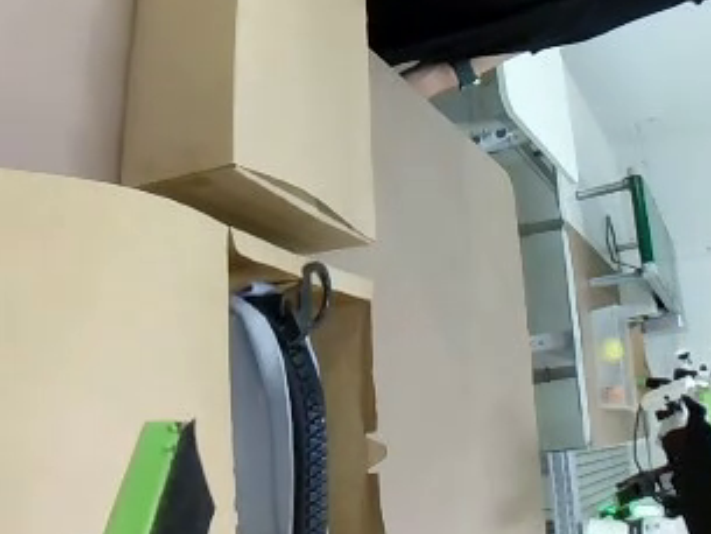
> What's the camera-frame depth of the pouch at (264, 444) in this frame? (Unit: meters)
0.481 m
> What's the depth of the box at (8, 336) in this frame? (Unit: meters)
0.319 m
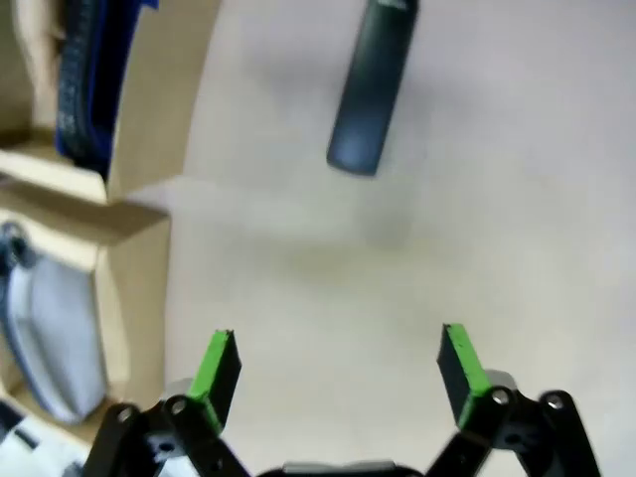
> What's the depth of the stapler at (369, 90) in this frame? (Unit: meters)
0.173 m
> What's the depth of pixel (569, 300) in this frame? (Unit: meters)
0.238 m
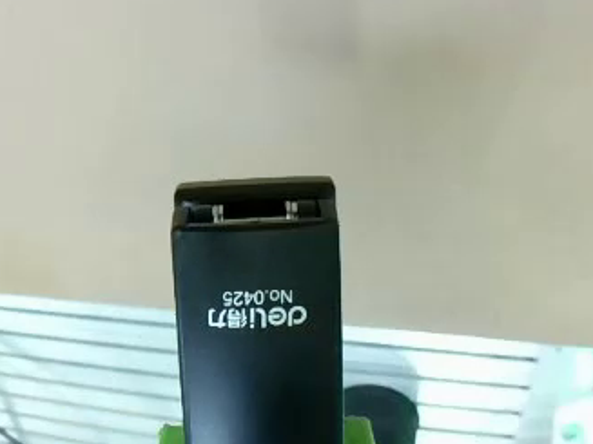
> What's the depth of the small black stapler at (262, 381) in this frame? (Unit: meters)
0.104 m
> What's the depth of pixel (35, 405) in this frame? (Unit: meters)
0.619 m
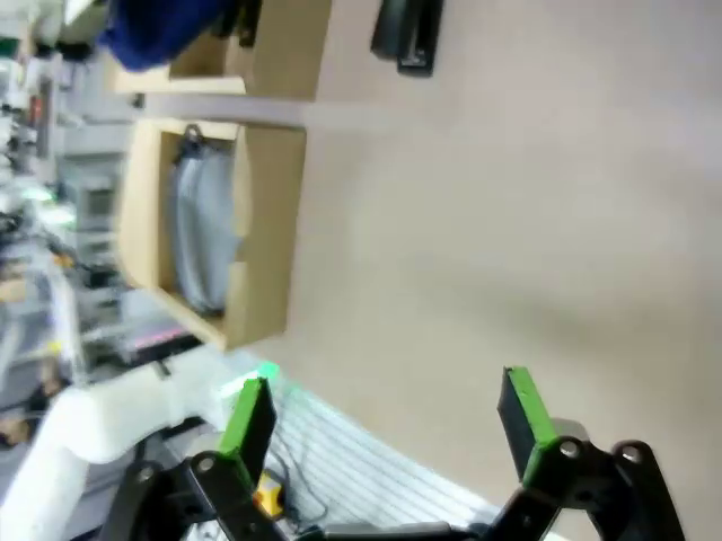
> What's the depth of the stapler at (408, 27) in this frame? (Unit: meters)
0.273 m
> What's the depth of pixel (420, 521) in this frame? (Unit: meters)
0.594 m
